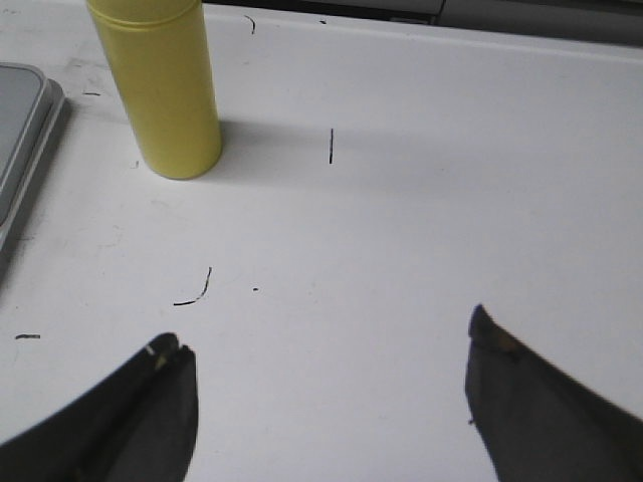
Query: How far off is pixel (106,352) from whoever took this picture, in cm? No need to be exact. Leave out the unit.
Result: 32
Query: If I'm looking through this camera, how far away is pixel (135,197), in cm? No need to be exact. Leave out the unit.
Result: 38
Query: I want to know how far pixel (241,397) is from pixel (365,49). Answer in cm. No need to be exact. Leave out the unit.
Result: 34
Query: Please tell me the depth of pixel (365,49) as seen from the camera. Answer in cm. No need to be exact. Leave out the unit.
Result: 49
Query: Compute the depth of pixel (127,426) in camera coordinates. Answer in cm. No need to be exact. Leave out the unit.
Result: 8
Query: Compute the depth of pixel (241,397) in camera coordinates. Answer in cm. No need to be exact. Leave out the unit.
Result: 32
Query: When you look at this photo, can you tell me which of the two, pixel (403,105) or pixel (604,250), is positioned farther away from the camera that took it?
Result: pixel (403,105)
Query: What's the straight distance from pixel (127,426) over to pixel (403,105), in cm? No need to be exact. Leave out the unit.
Result: 41
